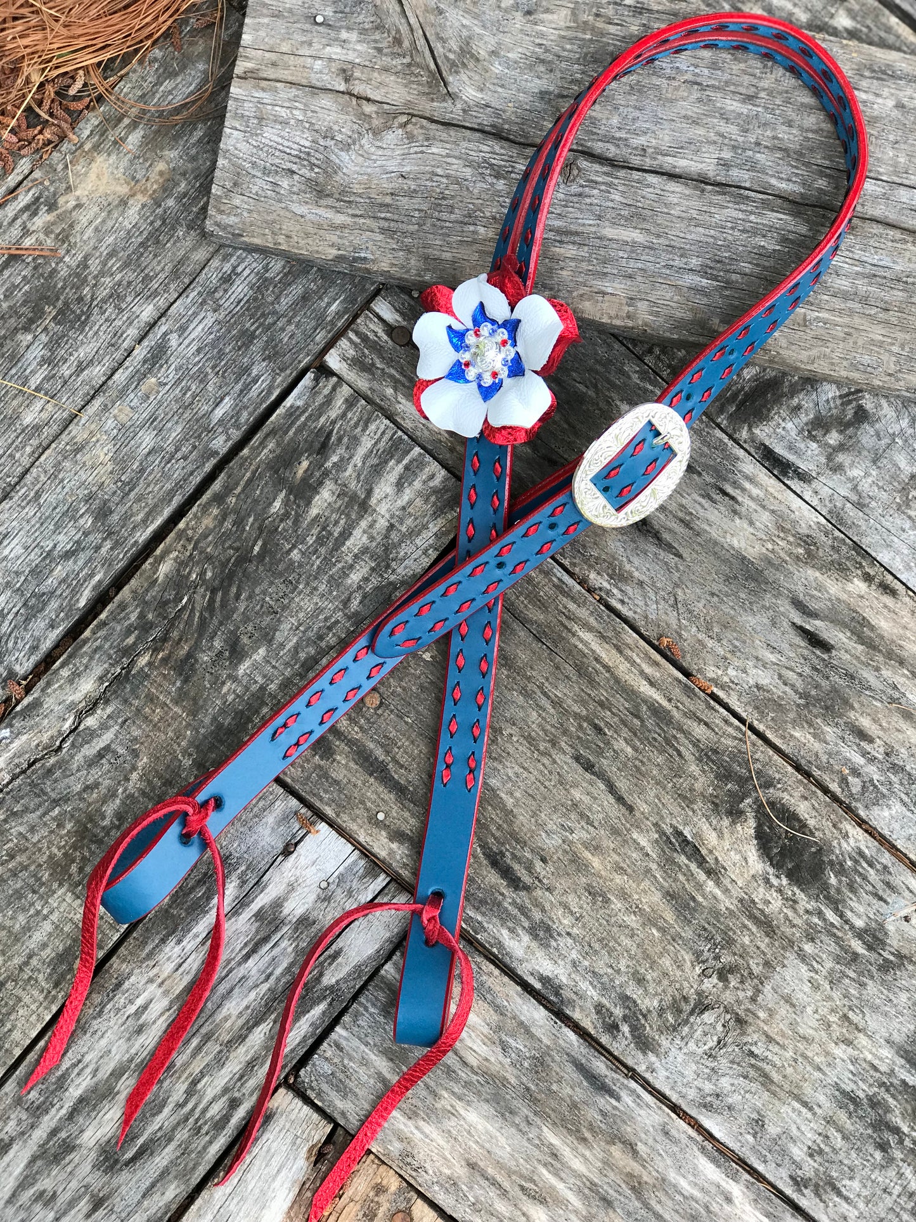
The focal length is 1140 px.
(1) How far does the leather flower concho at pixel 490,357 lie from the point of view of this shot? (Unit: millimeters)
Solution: 419
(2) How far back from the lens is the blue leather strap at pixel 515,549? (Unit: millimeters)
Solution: 438
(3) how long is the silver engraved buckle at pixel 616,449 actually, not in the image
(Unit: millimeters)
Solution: 51
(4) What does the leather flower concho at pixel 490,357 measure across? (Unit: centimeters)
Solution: 6
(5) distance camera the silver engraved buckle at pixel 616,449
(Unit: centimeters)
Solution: 42
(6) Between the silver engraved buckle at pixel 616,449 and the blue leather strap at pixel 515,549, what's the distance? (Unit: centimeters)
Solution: 5
